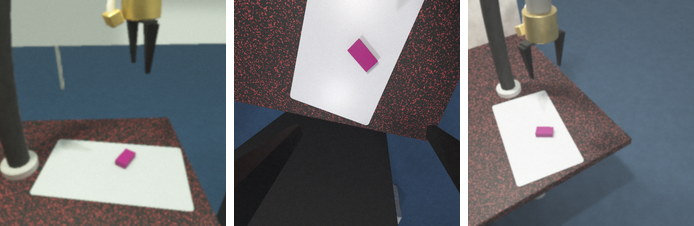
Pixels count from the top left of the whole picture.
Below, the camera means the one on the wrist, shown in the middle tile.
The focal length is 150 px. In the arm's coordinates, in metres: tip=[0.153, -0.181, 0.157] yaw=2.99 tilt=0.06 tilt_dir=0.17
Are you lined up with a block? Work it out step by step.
Block: pixel (362, 55)
Going straight down, the gripper lands at: (371, 71)
Error right in the picture ≈ -0.018 m
Error up in the picture ≈ 0.034 m
Picture right, in the arm's axes = (cos(yaw), sin(yaw)) = (cos(2.99), sin(2.99)) = (-0.989, 0.151)
Picture up, in the arm's axes = (-sin(yaw), cos(yaw)) = (-0.151, -0.989)
Move = error right * picture right + error up * picture up = -0.018 * (-0.989, 0.151) + 0.034 * (-0.151, -0.989) = (0.013, -0.036) m
Target = tip + move = (0.153, -0.181) + (0.013, -0.036) = (0.166, -0.217) m
Length of the move = sqrt(0.013^2 + (-0.036)^2) = 0.038 m
Lined up (within 0.02 m)? 0.038 >= 0.02, so no
